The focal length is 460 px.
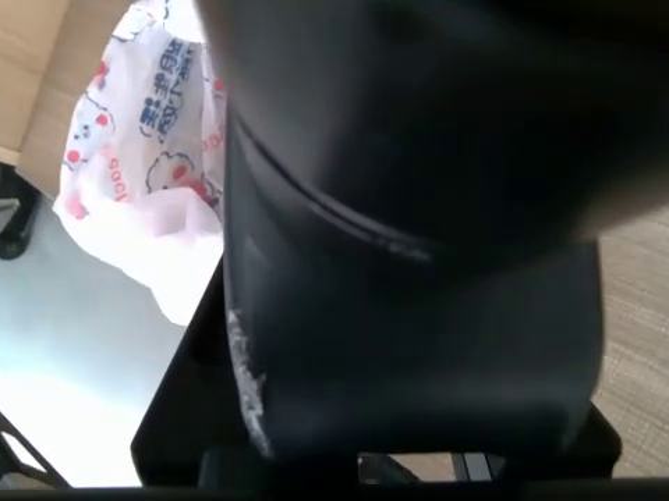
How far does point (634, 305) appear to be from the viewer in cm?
25.7

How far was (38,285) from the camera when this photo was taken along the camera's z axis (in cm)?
173.8

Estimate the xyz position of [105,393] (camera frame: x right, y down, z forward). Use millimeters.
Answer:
(-771, 480, 1468)

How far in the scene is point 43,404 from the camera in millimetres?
1594

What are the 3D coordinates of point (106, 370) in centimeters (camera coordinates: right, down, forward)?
(-77.4, 40.9, 148.3)

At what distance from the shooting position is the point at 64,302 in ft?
5.399

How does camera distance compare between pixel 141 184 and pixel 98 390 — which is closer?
pixel 141 184

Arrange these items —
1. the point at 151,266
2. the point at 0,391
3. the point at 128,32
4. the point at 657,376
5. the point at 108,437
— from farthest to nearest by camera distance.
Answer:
the point at 0,391 → the point at 108,437 → the point at 128,32 → the point at 151,266 → the point at 657,376

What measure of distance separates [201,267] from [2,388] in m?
1.954

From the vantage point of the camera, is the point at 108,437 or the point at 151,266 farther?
the point at 108,437

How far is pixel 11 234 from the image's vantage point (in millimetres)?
1733

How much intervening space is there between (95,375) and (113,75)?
1.381 m

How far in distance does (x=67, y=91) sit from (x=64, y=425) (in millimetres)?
1394

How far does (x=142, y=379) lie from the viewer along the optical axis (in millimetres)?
1405

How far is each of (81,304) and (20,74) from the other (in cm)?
121.5

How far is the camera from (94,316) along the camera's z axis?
5.099ft

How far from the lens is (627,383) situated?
0.832 feet

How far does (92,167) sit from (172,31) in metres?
0.144

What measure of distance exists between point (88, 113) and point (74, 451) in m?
1.502

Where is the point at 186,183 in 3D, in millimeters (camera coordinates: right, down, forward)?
(-140, -64, 416)

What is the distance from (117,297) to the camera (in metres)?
1.520

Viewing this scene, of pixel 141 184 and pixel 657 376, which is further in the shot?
pixel 141 184

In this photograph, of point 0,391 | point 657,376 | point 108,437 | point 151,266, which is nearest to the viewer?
point 657,376
